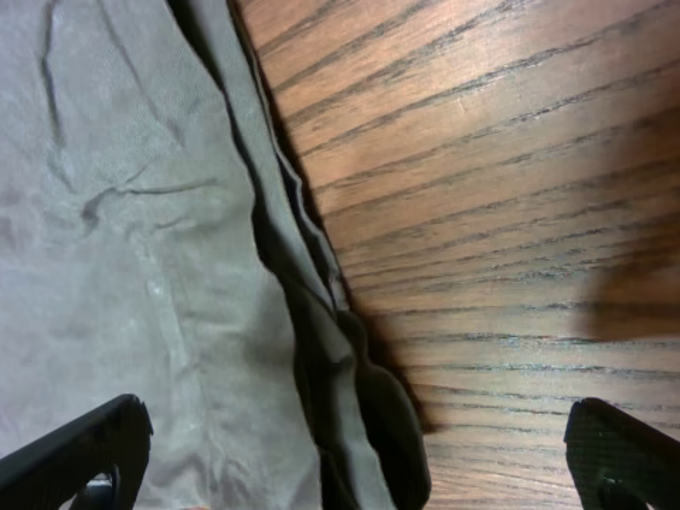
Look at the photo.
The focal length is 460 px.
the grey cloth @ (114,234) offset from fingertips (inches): 3.2 to the left, 0.6 up and 2.6 forward
